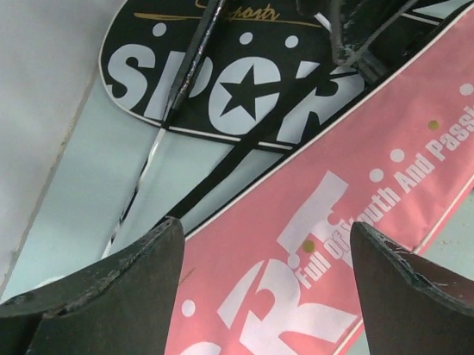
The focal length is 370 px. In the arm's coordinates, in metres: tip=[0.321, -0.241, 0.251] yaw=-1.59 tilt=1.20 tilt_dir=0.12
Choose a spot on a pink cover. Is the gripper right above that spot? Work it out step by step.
Pink cover: pixel (265, 322)
Spot straight below the gripper: (341, 264)
Offset right in the picture ≈ -0.070 m
Offset up in the picture ≈ -0.048 m
Picture right, in the arm's axes = (cos(yaw), sin(yaw)) = (cos(-1.59), sin(-1.59)) = (-0.019, -1.000)
Picture up, in the arm's axes = (-sin(yaw), cos(yaw)) = (1.000, -0.019)
Move = offset right × picture right + offset up × picture up = -0.070 × (-0.019, -1.000) + (-0.048) × (1.000, -0.019) = (-0.047, 0.071) m
Target = tip + move = (0.321, -0.241) + (-0.047, 0.071) = (0.274, -0.170) m
Distance to move = √((-0.047)² + 0.071²) = 0.085 m
Lined up (within 0.02 m)? 0.085 ≥ 0.02, so no
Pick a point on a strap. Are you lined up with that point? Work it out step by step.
Strap: pixel (306, 84)
Spot straight below the gripper: (341, 264)
Offset right in the picture ≈ -0.034 m
Offset up in the picture ≈ 0.204 m
Picture right, in the arm's axes = (cos(yaw), sin(yaw)) = (cos(-1.59), sin(-1.59)) = (-0.019, -1.000)
Picture up, in the arm's axes = (-sin(yaw), cos(yaw)) = (1.000, -0.019)
Move = offset right × picture right + offset up × picture up = -0.034 × (-0.019, -1.000) + 0.204 × (1.000, -0.019) = (0.205, 0.030) m
Target = tip + move = (0.321, -0.241) + (0.205, 0.030) = (0.526, -0.211) m
Distance to move = √(0.205² + 0.030²) = 0.207 m
Lined up (within 0.02 m)? 0.207 ≥ 0.02, so no
